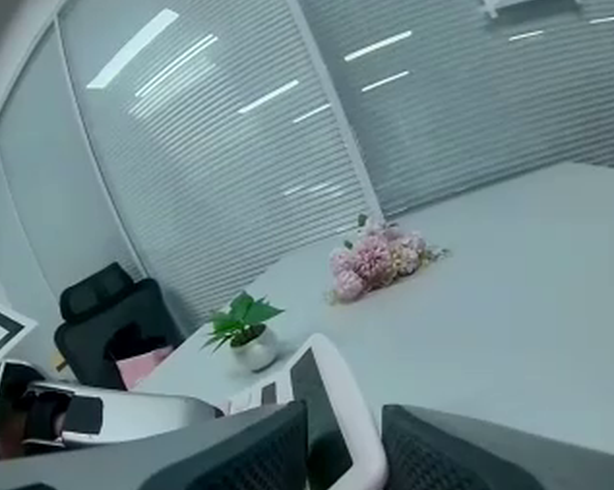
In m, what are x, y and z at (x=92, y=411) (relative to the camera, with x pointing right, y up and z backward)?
(-0.114, -0.084, -0.123)

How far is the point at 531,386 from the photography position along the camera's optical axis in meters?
0.16

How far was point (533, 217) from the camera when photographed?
0.43 meters

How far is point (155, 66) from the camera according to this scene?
1050 mm

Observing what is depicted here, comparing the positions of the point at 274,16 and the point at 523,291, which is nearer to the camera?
the point at 523,291

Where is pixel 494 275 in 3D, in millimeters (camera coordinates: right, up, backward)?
(237, -38, -325)

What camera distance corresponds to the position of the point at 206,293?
4.219ft

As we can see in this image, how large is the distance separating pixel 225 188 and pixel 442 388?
3.435ft

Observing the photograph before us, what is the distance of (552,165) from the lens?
0.73 meters

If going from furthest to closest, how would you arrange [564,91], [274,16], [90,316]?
[90,316] > [274,16] > [564,91]

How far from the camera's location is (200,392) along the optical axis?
1.219 feet

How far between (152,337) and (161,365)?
62.2 cm

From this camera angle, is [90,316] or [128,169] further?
[128,169]

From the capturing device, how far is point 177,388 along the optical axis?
413 mm

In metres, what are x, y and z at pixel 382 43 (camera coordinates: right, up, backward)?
(0.220, 0.633, -0.798)

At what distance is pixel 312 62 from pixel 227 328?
863 mm

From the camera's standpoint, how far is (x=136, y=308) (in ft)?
3.84

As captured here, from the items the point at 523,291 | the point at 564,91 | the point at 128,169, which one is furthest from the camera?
the point at 128,169

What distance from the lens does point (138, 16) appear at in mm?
1009

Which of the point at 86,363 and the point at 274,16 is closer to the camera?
the point at 274,16

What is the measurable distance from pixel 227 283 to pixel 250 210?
349 mm

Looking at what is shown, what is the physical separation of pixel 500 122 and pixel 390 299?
2.453 feet

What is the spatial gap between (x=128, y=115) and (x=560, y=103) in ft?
5.36
